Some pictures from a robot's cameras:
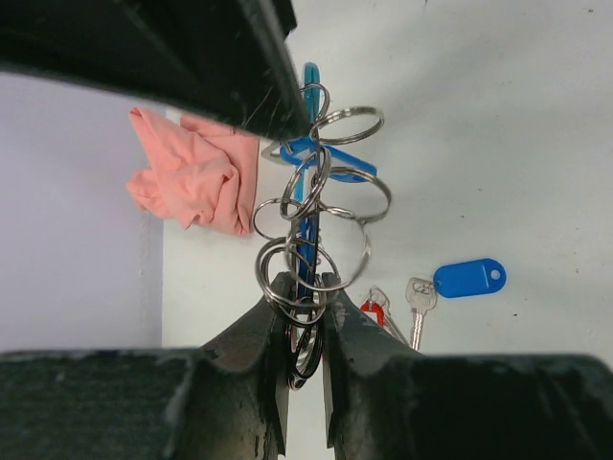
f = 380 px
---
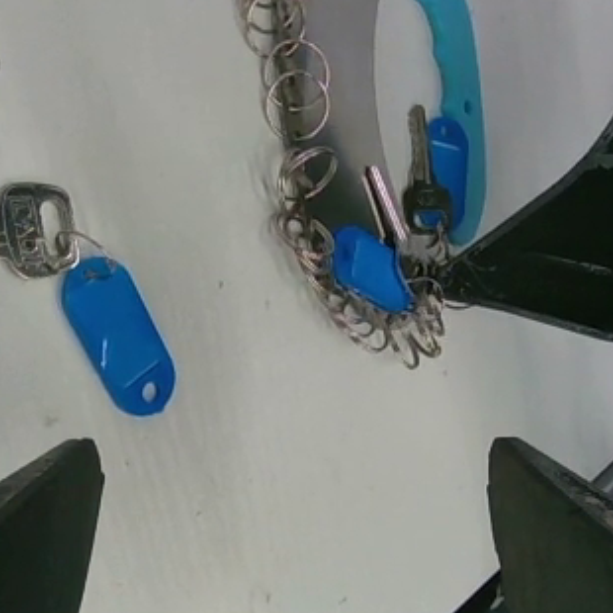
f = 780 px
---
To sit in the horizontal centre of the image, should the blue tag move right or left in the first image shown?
left
